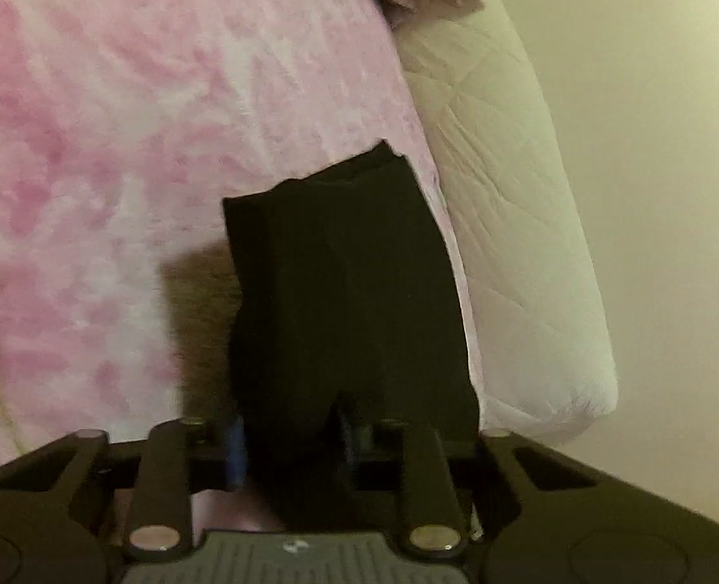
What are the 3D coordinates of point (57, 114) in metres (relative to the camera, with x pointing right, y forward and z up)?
(-0.092, 0.121, 0.056)

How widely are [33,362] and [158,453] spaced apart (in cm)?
4.6

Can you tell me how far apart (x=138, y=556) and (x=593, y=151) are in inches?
41.63

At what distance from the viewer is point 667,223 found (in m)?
0.86

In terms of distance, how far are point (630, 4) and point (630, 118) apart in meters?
0.35

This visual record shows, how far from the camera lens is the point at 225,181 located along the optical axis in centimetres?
21.1

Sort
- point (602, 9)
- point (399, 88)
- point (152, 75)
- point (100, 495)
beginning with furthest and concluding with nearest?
point (602, 9) > point (399, 88) > point (152, 75) > point (100, 495)

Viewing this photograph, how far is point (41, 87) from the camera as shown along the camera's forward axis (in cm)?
11.5

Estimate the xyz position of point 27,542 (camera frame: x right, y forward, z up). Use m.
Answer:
(-0.044, 0.047, -0.034)

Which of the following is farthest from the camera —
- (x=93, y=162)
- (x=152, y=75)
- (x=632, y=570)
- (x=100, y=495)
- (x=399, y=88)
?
(x=399, y=88)

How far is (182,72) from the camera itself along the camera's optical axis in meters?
0.20

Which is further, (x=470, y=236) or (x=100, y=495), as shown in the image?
(x=470, y=236)

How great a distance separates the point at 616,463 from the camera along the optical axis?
89.5 cm

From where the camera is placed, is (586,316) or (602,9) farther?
(602,9)

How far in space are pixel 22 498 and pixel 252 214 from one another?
11.2 cm

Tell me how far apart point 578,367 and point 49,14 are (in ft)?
2.75

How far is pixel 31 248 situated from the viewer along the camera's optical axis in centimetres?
10.4

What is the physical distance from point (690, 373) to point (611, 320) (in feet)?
0.77

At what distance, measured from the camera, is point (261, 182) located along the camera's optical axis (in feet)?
0.80

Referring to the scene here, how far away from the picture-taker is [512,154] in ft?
2.66

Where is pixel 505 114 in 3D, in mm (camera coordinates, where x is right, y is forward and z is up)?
(278, 825, 325)

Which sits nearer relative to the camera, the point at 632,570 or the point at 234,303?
the point at 632,570

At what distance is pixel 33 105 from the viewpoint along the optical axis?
111 mm
